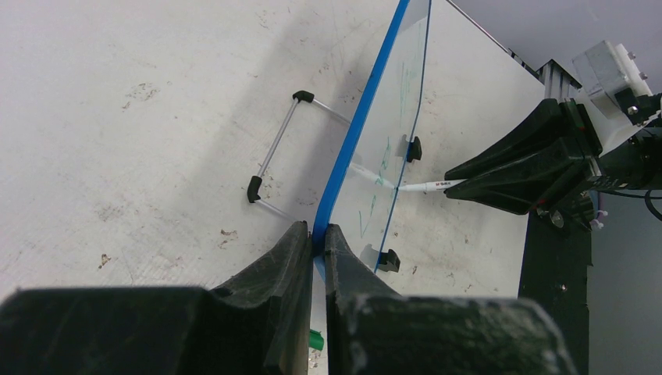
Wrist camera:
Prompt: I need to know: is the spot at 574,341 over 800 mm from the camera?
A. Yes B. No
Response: B

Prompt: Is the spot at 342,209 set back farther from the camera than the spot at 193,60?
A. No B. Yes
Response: A

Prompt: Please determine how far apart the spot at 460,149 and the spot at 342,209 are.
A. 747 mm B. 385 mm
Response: B

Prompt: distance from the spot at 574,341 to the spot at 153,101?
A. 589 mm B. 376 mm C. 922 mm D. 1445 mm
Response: A

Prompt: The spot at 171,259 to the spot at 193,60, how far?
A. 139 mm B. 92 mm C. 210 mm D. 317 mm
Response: C

